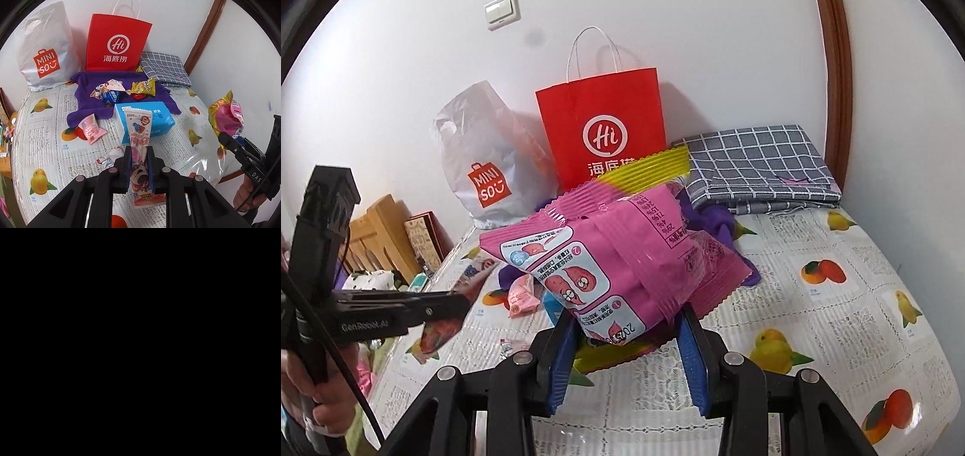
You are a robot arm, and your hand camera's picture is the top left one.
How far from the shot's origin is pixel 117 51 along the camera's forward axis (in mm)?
343

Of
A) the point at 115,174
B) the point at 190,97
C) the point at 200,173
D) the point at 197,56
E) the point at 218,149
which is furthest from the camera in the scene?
the point at 197,56

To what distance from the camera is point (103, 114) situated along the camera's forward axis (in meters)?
0.280

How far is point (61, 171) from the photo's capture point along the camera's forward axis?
6.89 inches

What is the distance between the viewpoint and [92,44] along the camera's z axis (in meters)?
0.275

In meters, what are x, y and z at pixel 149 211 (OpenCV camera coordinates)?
(0.025, 0.201, 0.178)

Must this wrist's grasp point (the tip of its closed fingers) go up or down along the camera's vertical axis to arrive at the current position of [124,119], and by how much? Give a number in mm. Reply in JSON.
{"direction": "up", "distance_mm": 41}

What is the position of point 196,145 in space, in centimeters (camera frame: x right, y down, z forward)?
(20.8, 8.4, 33.7)

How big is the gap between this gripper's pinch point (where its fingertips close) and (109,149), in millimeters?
139

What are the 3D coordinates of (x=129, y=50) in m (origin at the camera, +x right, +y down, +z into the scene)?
(-0.036, -0.282, 0.354)

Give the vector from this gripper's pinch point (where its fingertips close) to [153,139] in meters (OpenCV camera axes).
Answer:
(0.042, 0.015, 0.172)

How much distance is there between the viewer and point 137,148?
112 mm

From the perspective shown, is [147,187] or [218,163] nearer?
[147,187]

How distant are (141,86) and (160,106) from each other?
9.9 centimetres

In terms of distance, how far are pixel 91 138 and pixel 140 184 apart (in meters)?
0.184

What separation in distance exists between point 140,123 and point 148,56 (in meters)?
0.514

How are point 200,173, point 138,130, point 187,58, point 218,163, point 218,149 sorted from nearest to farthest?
point 138,130, point 200,173, point 218,163, point 218,149, point 187,58

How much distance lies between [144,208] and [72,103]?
13.79 inches

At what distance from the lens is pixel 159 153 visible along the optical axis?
28.0 cm

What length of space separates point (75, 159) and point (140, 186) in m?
0.186

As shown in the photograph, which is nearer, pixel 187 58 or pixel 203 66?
pixel 203 66

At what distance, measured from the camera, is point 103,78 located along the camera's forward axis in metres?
0.393

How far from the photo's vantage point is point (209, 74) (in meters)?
0.573

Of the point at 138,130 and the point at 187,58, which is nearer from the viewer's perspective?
the point at 138,130

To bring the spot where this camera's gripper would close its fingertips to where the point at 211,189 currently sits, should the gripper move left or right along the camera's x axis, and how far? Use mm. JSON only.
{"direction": "right", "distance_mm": 49}

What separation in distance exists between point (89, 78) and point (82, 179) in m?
0.397

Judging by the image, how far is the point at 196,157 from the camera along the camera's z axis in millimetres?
305
